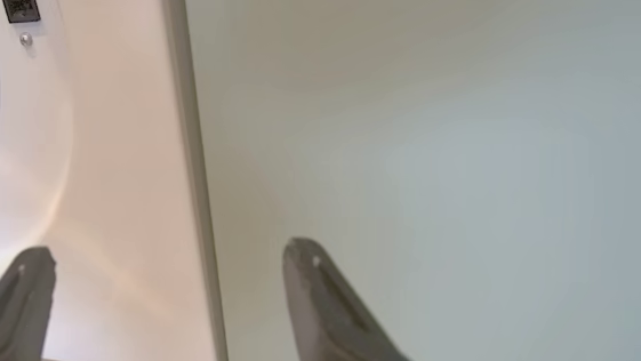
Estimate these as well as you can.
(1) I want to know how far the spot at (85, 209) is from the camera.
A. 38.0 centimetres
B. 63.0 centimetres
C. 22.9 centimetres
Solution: A. 38.0 centimetres
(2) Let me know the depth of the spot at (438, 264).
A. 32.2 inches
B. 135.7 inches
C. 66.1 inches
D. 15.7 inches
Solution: D. 15.7 inches
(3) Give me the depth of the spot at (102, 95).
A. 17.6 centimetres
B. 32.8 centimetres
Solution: B. 32.8 centimetres
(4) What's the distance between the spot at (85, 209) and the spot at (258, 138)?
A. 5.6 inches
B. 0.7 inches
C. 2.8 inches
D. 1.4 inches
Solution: A. 5.6 inches
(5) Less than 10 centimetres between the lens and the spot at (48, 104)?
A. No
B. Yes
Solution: A. No
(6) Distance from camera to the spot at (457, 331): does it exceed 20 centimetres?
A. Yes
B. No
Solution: A. Yes
